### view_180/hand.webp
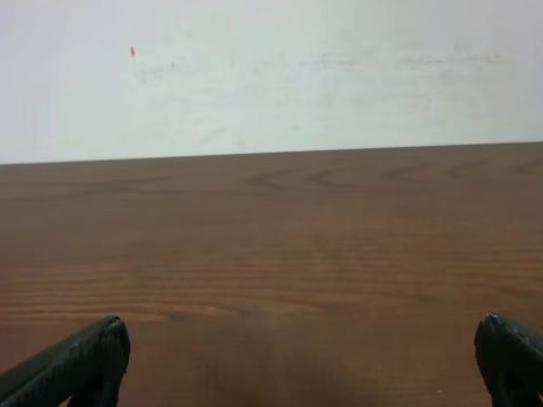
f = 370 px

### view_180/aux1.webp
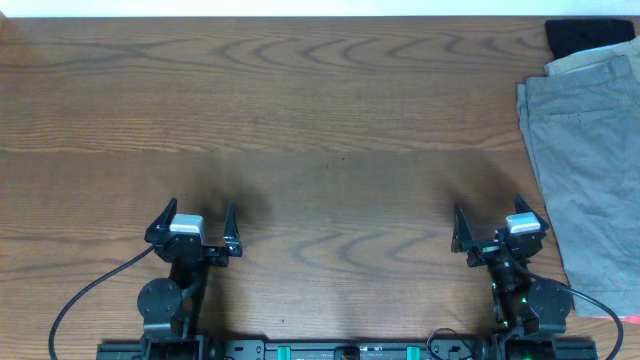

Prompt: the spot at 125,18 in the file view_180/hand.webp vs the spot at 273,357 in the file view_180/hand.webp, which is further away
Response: The spot at 125,18 in the file view_180/hand.webp.

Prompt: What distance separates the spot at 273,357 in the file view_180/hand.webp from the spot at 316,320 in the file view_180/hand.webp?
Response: 49 millimetres.

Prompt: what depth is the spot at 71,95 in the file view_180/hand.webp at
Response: 544 millimetres.

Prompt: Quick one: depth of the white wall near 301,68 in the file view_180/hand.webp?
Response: 526 millimetres.

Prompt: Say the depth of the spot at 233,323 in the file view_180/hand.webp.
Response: 310 millimetres.

